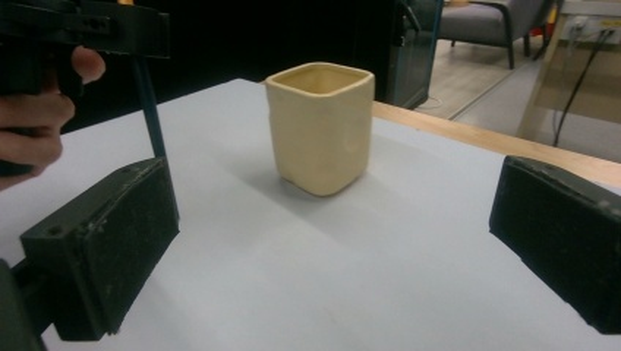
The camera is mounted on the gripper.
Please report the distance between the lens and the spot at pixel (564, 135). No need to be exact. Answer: around 182 centimetres
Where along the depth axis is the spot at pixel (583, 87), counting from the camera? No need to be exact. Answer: around 122 centimetres
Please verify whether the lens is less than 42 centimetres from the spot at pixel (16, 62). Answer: yes
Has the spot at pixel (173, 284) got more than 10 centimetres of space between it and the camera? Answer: yes
